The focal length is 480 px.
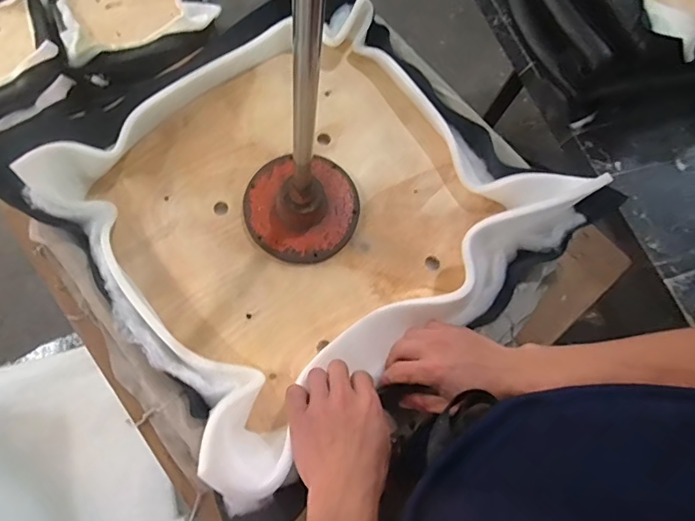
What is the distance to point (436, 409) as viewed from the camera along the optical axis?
51.1cm

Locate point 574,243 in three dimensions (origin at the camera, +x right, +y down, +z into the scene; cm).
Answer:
(30.7, -2.7, 69.6)

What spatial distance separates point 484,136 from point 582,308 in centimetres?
25.7

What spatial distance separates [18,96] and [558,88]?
1514mm

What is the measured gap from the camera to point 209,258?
0.584 m

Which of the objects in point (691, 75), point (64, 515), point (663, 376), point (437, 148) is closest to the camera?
point (663, 376)

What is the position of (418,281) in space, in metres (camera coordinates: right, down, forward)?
(0.083, 0.023, 0.604)

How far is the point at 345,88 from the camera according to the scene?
676 mm

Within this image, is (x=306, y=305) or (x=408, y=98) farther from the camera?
(x=408, y=98)

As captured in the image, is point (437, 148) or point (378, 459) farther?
point (437, 148)

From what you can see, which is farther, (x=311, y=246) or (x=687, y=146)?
(x=687, y=146)

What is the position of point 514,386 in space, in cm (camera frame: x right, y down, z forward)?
(14.7, 11.2, 46.4)

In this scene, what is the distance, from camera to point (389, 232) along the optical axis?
619mm

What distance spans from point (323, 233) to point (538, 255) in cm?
25.1

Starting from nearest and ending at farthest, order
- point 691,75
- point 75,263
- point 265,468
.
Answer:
point 265,468 < point 75,263 < point 691,75

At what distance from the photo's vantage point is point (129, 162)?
0.597m

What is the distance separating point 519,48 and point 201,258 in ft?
3.116

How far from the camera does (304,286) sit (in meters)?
0.582

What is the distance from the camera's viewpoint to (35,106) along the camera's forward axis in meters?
1.383

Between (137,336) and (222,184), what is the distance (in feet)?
0.720

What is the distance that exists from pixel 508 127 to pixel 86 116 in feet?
5.266

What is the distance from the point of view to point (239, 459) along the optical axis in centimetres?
45.5

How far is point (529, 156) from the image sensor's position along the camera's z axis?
204.0 centimetres
